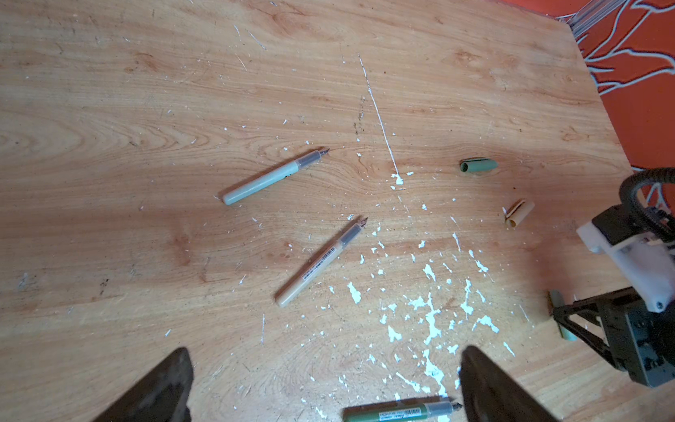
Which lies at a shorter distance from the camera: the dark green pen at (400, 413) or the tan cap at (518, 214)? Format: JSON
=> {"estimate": "dark green pen"}
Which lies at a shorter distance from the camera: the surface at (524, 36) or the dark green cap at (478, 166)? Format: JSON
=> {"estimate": "dark green cap at (478, 166)"}
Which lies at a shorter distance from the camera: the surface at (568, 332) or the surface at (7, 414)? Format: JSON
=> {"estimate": "surface at (7, 414)"}
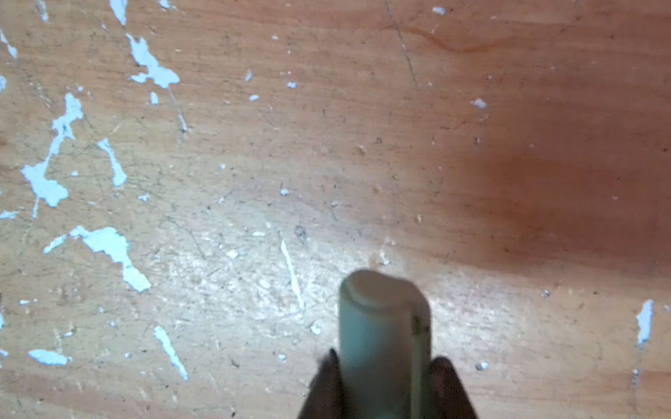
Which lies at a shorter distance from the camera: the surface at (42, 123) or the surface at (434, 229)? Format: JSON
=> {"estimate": "surface at (434, 229)"}
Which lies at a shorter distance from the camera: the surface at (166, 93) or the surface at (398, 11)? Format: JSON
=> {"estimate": "surface at (398, 11)"}
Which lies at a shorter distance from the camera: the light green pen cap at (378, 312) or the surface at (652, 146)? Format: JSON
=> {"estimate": "light green pen cap at (378, 312)"}
